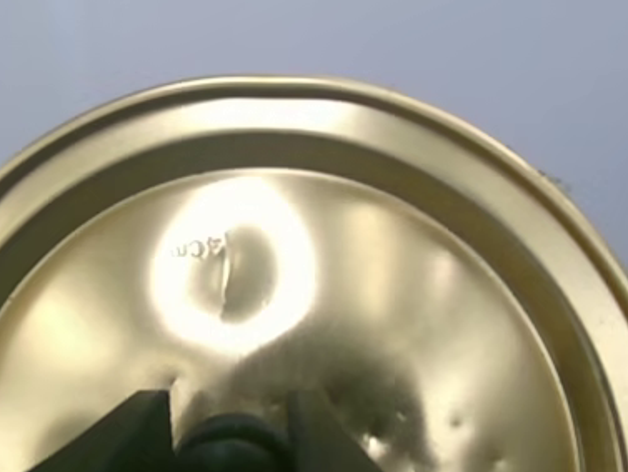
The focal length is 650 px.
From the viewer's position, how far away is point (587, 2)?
0.389 m

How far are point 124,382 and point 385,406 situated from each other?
0.059m

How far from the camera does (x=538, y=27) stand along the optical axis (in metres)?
0.384

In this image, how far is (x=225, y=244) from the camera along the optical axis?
14.7 centimetres

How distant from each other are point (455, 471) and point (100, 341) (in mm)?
84

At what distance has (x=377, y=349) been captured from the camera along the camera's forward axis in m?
0.143

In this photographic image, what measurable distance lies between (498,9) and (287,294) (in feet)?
1.007

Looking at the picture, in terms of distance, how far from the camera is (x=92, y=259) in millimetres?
150

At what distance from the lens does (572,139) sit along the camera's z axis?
367 millimetres

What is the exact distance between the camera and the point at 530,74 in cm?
37.4

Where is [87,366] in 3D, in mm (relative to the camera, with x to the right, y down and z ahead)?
(-52, 30, 147)

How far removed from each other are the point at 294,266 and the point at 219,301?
0.019m

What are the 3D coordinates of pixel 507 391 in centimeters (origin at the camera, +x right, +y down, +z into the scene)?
(4.2, 3.4, 14.1)

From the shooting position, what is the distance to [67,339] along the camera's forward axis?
0.148m

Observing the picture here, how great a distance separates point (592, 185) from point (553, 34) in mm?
92

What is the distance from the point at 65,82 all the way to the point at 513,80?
259mm

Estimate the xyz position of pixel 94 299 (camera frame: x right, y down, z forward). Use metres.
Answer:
(-0.051, 0.015, 0.149)

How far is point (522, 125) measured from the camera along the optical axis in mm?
366
